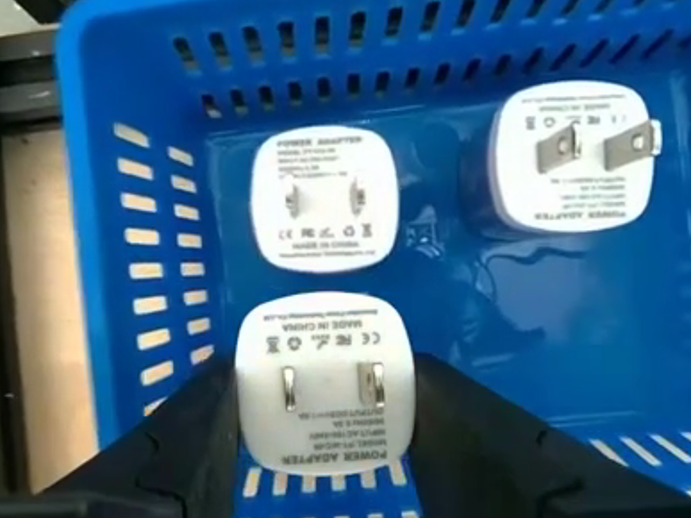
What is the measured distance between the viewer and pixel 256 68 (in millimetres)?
125

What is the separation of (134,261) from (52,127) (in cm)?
6.5

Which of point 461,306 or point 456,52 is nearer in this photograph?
point 456,52

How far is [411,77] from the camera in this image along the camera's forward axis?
0.145 m

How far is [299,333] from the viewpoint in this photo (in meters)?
0.096

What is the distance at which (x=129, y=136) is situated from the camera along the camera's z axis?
0.111 meters

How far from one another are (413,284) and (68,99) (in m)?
0.094

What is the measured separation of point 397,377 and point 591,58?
0.099 metres

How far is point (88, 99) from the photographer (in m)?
0.097

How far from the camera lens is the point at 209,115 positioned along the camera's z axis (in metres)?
0.144

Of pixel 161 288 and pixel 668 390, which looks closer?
pixel 161 288

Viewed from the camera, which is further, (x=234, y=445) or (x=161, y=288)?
(x=161, y=288)

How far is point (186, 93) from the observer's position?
0.425 feet

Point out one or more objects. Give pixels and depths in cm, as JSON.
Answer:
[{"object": "white power adapter", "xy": [324, 390], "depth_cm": 9.5}, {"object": "tray floor", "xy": [472, 331], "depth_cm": 15.4}]

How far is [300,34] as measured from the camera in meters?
0.114

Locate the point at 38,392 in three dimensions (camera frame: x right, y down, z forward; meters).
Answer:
(-0.084, 0.037, 0.148)

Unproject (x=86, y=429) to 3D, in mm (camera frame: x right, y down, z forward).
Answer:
(-70, 46, 148)
